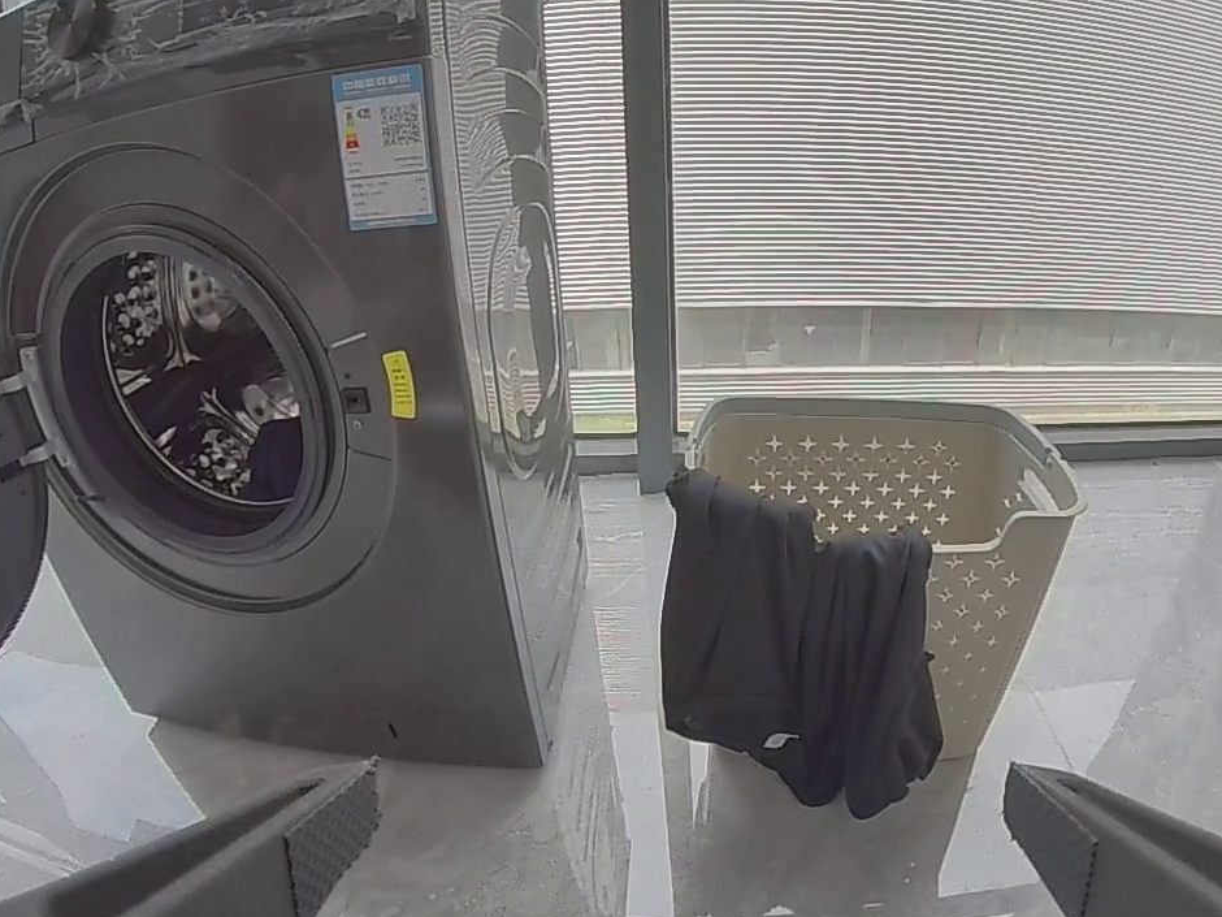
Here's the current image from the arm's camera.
Measuring sideways from the cream laundry basket near (971,478), which edge of the frame, left or right, could a ruler reach in the shortest distance? Answer: right
Does a leftward nudge carry the grey washing machine near (321,436) away from the centre or toward the centre of the image? Answer: away from the centre
With the least rotation, the arm should get the cream laundry basket near (971,478) off the edge of the image. Should the camera yaw left or right? Answer: left
